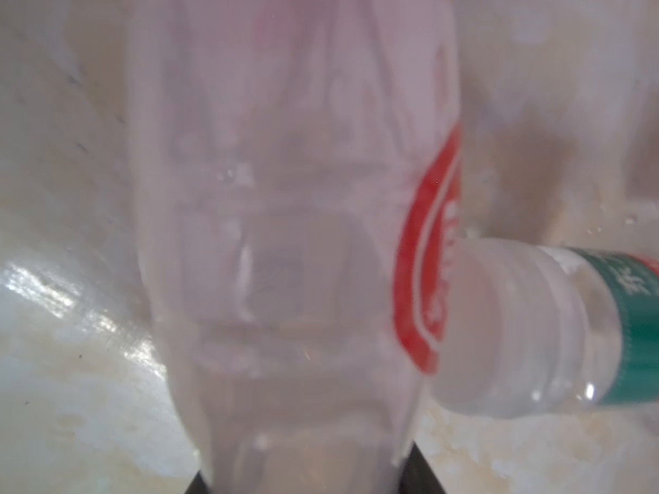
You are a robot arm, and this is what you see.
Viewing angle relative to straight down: 27°
